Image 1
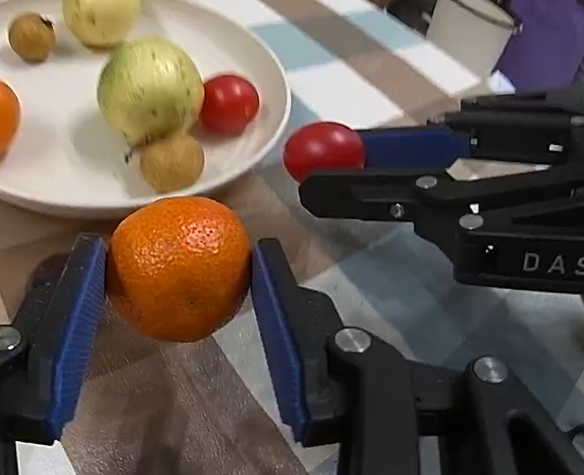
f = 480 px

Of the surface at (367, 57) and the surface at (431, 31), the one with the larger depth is the surface at (431, 31).
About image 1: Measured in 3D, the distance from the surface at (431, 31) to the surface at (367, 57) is 52 inches.
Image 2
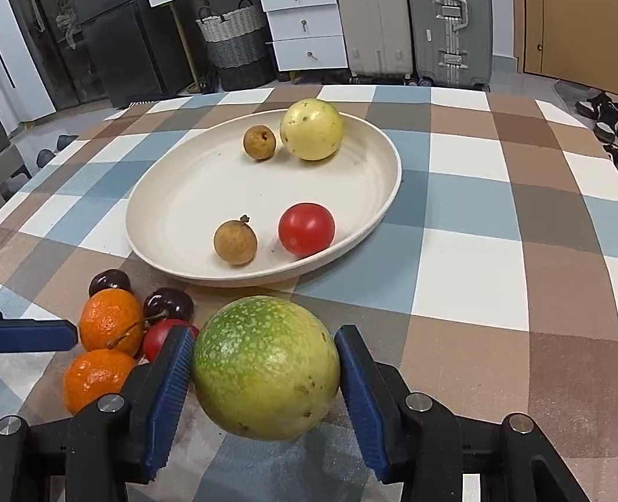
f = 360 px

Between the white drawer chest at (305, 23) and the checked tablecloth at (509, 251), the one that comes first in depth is the checked tablecloth.
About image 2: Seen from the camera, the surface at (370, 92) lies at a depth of 18 inches.
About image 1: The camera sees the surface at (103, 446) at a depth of 7 inches.
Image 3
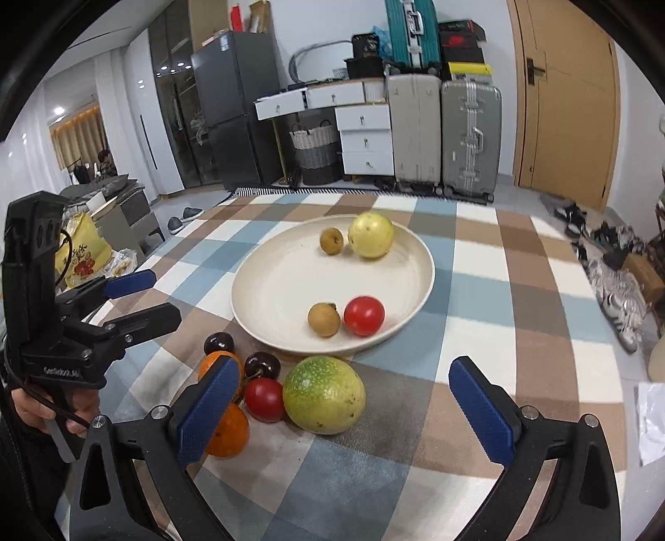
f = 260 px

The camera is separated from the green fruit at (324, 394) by 6 inches.
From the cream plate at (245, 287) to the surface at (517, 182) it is 99 inches.
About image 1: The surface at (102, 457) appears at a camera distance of 7 inches.
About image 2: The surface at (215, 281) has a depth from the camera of 8 inches.
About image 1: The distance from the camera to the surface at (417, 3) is 73 inches.
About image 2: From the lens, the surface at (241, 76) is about 77 inches away.
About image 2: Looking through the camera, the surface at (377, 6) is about 57 inches away.
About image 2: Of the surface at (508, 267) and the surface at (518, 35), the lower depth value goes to the surface at (508, 267).
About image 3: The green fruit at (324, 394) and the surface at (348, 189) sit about 78 inches from each other.
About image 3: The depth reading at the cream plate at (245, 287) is 12 inches.
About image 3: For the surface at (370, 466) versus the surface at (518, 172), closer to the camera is the surface at (370, 466).
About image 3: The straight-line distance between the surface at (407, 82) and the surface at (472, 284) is 65 inches.
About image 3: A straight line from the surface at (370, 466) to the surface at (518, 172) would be 100 inches long.
